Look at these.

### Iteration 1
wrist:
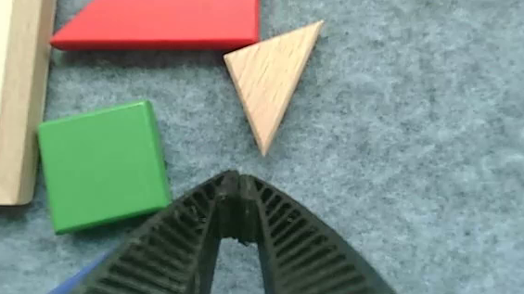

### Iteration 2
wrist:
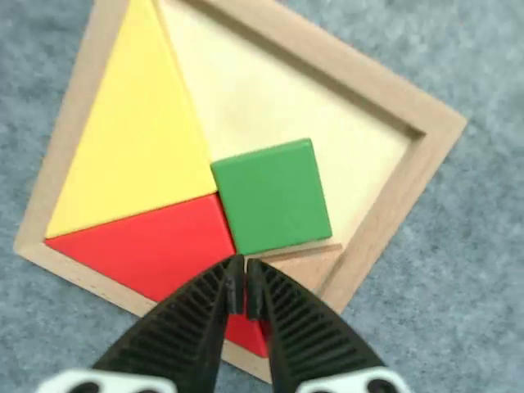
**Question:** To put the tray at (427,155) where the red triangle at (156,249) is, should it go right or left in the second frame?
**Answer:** Left

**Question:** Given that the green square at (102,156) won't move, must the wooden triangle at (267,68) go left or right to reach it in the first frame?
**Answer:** Left

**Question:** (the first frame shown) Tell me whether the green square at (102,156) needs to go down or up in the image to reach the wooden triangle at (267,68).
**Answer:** Up

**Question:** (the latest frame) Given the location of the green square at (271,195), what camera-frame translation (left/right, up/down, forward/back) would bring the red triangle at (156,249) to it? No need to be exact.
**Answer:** Right by 4 centimeters / up by 2 centimeters / back by 1 centimeter

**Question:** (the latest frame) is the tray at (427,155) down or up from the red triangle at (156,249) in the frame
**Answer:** Up

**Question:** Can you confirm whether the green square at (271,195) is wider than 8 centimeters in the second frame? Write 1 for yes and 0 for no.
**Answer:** 0

